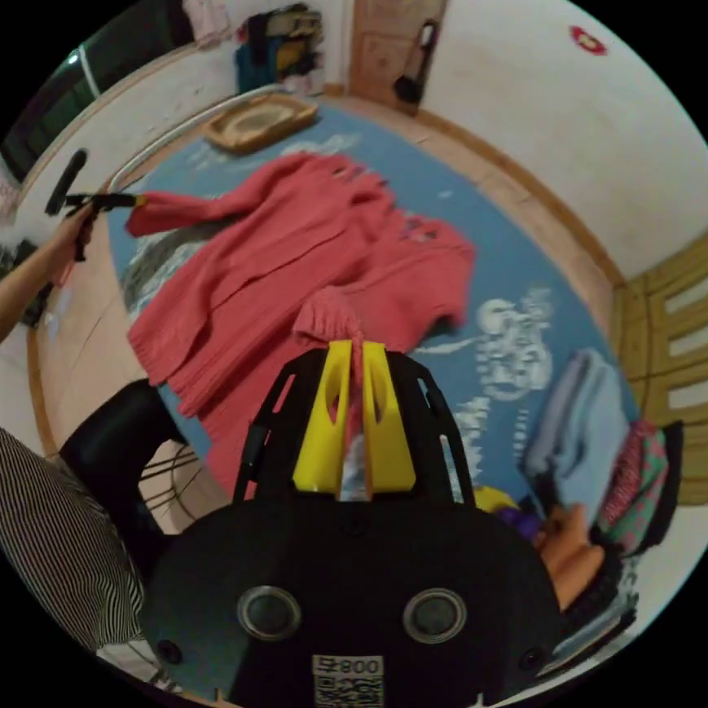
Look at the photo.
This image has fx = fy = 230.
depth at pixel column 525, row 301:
0.420 metres.
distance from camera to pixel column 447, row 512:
0.048 metres.
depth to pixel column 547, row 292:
0.432 metres.
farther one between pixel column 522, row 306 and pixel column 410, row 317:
Pixel column 522, row 306.
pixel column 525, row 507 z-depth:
0.332 metres.
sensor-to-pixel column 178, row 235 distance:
0.400 metres.
